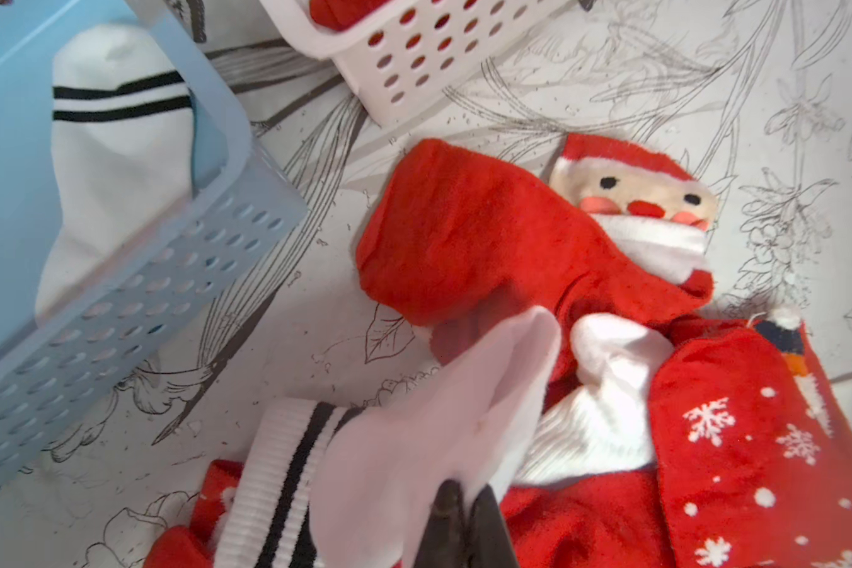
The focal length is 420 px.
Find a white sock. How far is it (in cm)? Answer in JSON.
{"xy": [125, 114], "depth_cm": 23.1}
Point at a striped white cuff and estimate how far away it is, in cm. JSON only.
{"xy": [268, 550], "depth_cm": 17.3}
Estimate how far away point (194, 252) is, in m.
0.176
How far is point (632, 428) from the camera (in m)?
0.171
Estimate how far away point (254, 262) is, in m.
0.228
